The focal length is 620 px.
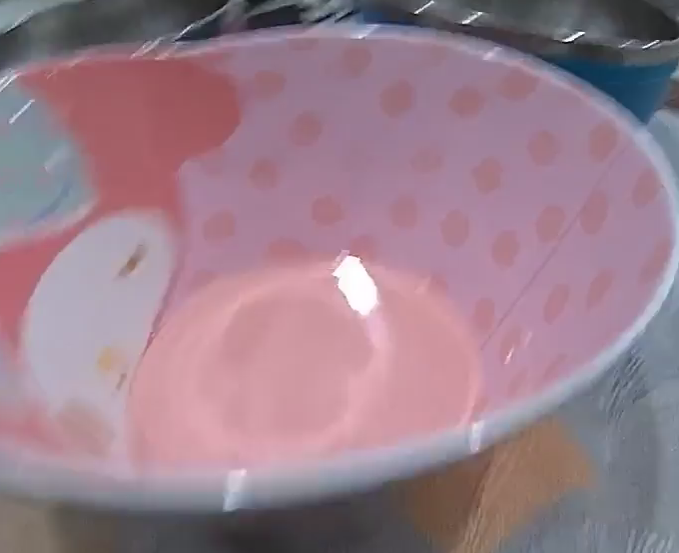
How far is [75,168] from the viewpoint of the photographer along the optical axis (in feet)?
0.48

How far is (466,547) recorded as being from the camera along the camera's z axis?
116mm

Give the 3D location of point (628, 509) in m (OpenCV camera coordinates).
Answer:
(0.066, 0.049, 0.121)

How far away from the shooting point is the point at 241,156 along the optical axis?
0.544ft

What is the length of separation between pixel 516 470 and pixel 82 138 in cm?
13.4

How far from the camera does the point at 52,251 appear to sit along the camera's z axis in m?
0.14

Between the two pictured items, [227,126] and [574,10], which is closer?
[227,126]

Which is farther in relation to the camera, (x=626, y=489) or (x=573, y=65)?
(x=573, y=65)

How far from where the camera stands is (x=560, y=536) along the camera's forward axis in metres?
0.12

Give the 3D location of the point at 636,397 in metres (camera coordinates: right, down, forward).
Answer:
(0.077, 0.028, 0.145)

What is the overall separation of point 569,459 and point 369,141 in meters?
0.10

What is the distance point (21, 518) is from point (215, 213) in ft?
0.31

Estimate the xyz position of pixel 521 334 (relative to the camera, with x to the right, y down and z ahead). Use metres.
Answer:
(0.040, 0.012, 0.133)

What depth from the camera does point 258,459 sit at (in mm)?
131

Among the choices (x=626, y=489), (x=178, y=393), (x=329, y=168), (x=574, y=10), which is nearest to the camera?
(x=626, y=489)

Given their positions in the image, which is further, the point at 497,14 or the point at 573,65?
the point at 497,14

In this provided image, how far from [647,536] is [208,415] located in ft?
0.34

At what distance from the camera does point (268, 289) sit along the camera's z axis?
168mm

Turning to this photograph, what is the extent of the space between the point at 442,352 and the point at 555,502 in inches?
1.79

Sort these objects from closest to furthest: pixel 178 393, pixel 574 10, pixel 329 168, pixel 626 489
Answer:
pixel 626 489, pixel 178 393, pixel 329 168, pixel 574 10

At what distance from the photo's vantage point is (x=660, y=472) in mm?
128

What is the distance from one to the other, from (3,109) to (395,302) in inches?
4.42

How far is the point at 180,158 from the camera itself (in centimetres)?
16.1
